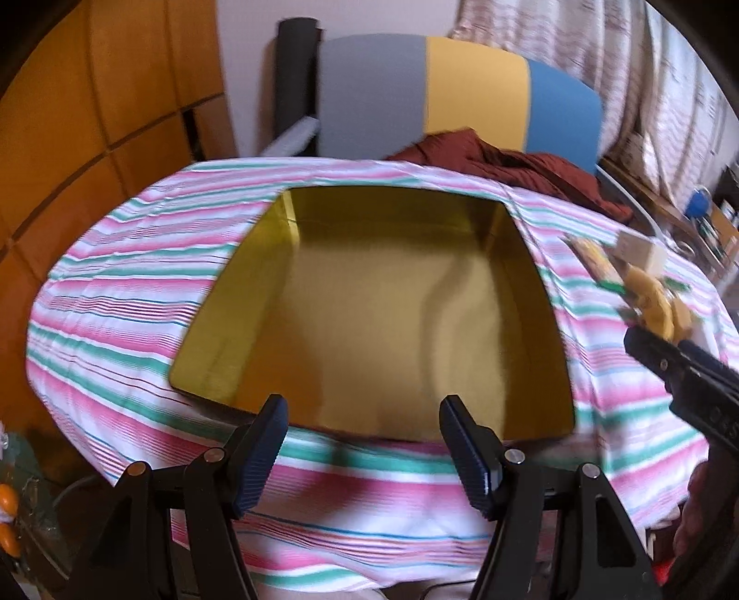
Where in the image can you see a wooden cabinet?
[92, 116]

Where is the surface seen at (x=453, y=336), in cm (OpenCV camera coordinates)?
(7.9, 1.2, 23.9)

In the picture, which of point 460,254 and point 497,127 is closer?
point 460,254

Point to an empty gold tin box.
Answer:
(369,314)

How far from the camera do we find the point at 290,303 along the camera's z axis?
10.44 inches

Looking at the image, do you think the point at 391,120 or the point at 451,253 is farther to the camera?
the point at 391,120

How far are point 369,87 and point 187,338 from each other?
0.97 m

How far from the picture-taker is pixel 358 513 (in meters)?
0.15

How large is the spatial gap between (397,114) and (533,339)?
0.91 metres

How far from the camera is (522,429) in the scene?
184 millimetres

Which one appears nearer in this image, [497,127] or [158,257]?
[158,257]

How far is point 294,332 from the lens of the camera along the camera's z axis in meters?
0.24

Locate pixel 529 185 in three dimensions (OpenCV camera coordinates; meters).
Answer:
(0.371, -0.305, 0.501)

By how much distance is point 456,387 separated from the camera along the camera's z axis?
0.21 metres

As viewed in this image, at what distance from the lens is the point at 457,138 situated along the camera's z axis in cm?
52.5

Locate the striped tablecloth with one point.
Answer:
(115, 286)

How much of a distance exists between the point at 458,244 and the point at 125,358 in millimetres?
400

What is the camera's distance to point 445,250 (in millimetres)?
307

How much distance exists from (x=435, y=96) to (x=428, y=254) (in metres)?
0.80

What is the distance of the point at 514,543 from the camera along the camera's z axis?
0.134 feet
